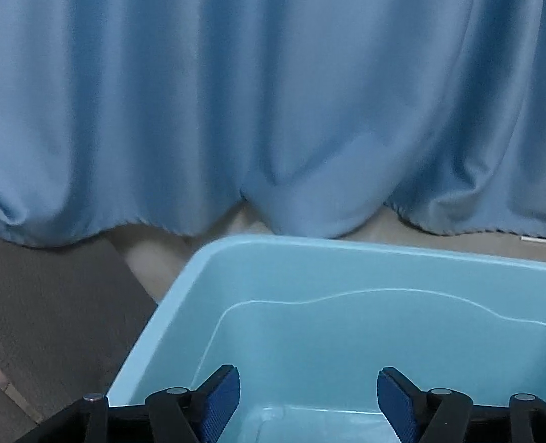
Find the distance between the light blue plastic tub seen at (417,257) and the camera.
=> about 26.9 centimetres
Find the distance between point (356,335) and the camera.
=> about 29.1 centimetres
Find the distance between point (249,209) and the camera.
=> about 80.2 centimetres
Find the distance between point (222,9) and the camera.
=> about 63.3 centimetres
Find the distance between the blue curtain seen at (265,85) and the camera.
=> about 69.6 centimetres
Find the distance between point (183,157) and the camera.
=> about 71.1 centimetres
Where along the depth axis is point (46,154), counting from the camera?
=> about 61.5 centimetres
